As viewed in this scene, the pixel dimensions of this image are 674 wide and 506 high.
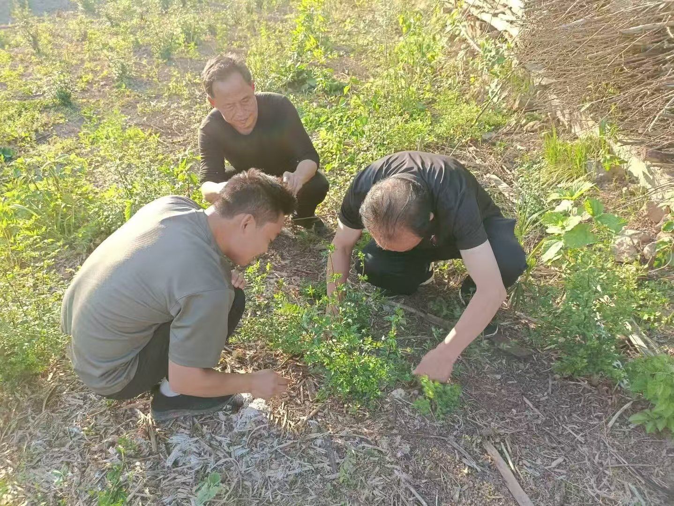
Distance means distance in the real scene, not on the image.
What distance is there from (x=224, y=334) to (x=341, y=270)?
0.95 metres

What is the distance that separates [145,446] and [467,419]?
164 centimetres

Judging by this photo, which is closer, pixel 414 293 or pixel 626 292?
pixel 626 292

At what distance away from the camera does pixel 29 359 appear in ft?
7.44

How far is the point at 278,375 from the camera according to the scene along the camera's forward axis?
7.27ft

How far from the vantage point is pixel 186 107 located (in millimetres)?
5359

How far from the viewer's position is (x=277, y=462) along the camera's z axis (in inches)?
84.5

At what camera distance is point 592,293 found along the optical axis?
7.42 ft

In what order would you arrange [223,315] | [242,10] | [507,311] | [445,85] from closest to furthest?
[223,315], [507,311], [445,85], [242,10]

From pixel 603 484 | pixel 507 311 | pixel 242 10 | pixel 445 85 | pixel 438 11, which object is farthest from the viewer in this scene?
pixel 242 10

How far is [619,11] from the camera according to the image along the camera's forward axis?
348cm

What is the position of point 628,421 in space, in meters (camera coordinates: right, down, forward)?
(1.54, 0.89, 2.33)

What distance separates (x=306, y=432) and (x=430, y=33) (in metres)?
5.44

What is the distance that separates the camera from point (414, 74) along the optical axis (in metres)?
5.16

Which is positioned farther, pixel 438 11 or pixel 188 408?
pixel 438 11

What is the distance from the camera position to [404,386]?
2.44 metres

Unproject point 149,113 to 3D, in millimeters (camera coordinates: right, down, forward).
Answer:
(-2246, -1674, 5289)

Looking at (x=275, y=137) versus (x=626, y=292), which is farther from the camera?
(x=275, y=137)

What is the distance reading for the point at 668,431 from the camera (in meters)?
2.26

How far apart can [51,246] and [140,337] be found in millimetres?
1808

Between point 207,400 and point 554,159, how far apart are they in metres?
3.33

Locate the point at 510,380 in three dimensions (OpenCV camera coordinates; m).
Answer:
(0.99, 0.72, 2.52)

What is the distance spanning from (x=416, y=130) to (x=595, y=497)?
115 inches
